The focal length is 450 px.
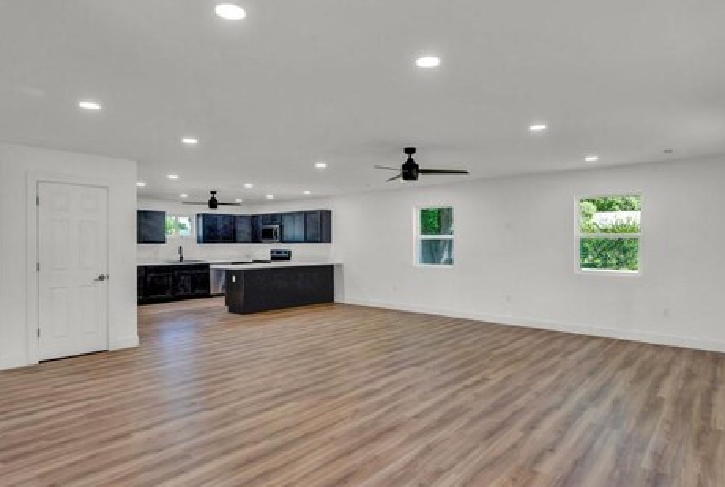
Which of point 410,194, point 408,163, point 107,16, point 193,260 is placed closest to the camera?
point 107,16

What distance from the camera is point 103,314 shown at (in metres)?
5.51

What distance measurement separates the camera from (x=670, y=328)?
5797 mm

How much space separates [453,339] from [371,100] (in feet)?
12.7

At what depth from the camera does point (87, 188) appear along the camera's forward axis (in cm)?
537

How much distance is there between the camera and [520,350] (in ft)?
18.2

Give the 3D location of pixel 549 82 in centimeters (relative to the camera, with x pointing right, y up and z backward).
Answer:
(124, 107, -301)

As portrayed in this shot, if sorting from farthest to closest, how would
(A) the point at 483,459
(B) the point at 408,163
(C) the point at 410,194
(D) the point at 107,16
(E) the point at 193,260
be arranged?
(E) the point at 193,260, (C) the point at 410,194, (B) the point at 408,163, (A) the point at 483,459, (D) the point at 107,16

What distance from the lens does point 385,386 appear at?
4.16 m

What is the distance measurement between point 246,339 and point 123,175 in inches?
104

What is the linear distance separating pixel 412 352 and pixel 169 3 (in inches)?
175

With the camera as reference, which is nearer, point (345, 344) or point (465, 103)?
point (465, 103)

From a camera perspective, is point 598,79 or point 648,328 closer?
point 598,79

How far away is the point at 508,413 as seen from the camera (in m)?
3.53

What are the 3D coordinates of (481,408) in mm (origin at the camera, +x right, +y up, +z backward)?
(959, -1333, -3626)

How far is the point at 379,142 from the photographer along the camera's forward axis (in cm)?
482

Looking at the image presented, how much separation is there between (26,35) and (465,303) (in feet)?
22.7

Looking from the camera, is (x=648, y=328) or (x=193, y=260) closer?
(x=648, y=328)

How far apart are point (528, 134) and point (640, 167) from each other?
8.58ft

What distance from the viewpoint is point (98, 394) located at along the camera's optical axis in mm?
3957

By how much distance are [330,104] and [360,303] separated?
6.59 m

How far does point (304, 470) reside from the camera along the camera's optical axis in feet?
8.70

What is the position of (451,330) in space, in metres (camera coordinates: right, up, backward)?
(1.36, -1.32, -6.85)
